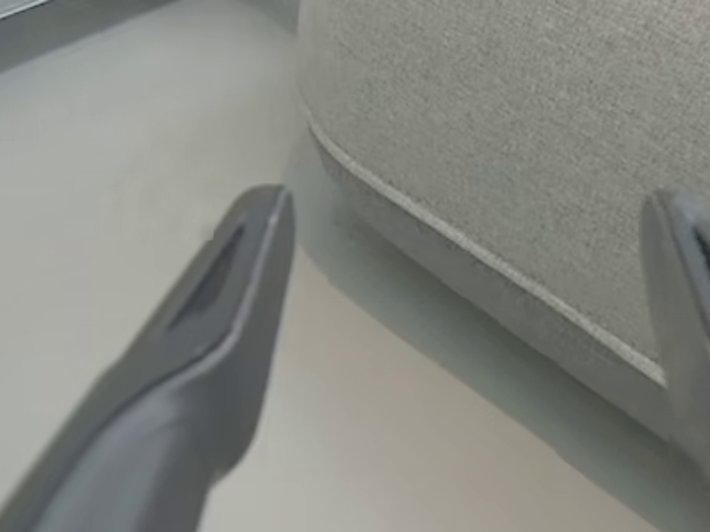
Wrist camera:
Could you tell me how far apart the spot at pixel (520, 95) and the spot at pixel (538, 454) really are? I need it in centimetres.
23.0 centimetres.

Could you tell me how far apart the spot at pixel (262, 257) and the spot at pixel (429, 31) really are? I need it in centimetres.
29.8 centimetres.

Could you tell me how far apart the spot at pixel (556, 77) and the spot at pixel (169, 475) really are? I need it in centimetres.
29.6 centimetres.

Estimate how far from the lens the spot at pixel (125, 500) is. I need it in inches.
2.8 inches.

